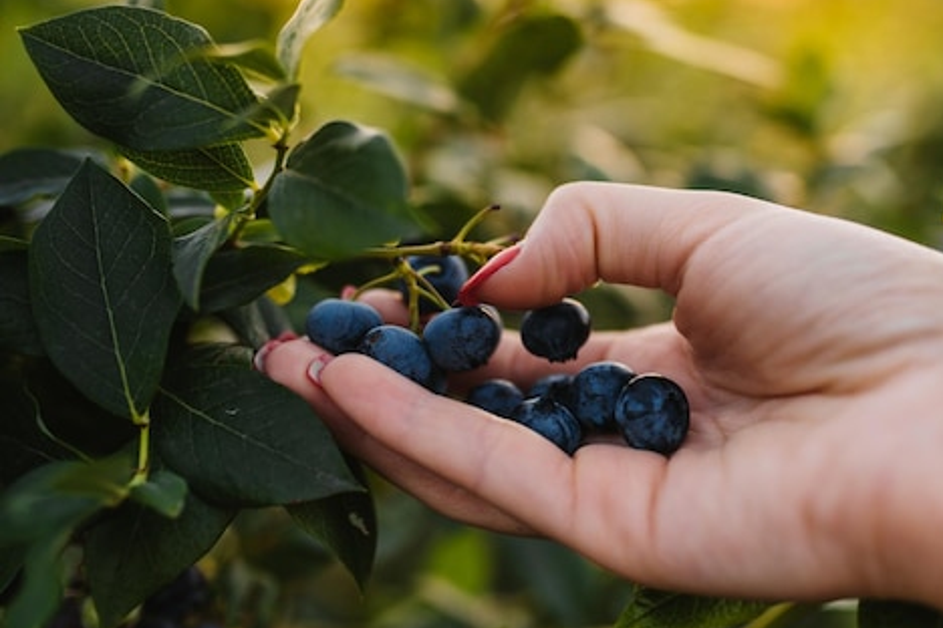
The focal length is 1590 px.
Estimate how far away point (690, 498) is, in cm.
30.4
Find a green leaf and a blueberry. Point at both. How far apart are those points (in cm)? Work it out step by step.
Green leaf: pixel (105, 290), depth ≈ 29.0 cm
Blueberry: pixel (403, 355), depth ≈ 32.1 cm
Offset in the image plane ≈ 5.2 cm
Depth offset = 32.1 − 29.0 = 3.1 cm
Distance = √(offset in the image plane² + depth offset²) = √(5.2² + 3.1²) = 6.1 cm
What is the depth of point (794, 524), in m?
0.295
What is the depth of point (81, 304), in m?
0.289
